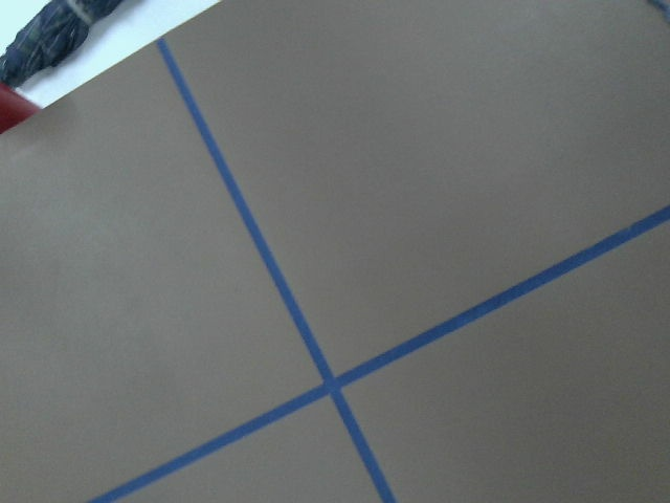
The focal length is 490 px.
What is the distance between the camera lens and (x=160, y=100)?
49.0 centimetres

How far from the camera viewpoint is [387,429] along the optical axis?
15.17 inches

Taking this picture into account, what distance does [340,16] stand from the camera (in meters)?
0.469

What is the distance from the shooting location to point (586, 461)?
1.160 feet

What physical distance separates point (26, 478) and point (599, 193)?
1.818 feet

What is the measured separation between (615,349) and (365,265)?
20.0cm

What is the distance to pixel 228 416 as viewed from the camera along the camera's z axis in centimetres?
41.2

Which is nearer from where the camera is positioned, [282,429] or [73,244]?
[282,429]

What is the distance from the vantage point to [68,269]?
472 mm

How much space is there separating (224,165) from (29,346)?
255 millimetres

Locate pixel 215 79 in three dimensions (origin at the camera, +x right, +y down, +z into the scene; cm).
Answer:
(-11.9, -17.3, 48.2)

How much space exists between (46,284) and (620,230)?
51.5 cm

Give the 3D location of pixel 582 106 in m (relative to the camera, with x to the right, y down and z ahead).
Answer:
(0.206, -0.123, 0.405)

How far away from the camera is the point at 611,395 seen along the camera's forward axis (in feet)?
1.176

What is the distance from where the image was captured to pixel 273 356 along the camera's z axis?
0.415 metres

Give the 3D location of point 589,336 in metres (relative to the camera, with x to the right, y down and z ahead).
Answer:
(0.193, 0.063, 0.369)

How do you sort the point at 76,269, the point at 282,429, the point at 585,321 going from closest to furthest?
the point at 585,321 < the point at 282,429 < the point at 76,269

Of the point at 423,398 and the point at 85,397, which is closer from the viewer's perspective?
the point at 423,398

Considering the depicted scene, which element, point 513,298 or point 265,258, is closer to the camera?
point 513,298

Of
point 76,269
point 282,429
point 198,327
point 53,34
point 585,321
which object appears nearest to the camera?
point 585,321

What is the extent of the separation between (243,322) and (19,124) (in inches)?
13.38

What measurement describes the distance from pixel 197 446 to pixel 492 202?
1.056 feet

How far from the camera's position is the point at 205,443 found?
1.351ft
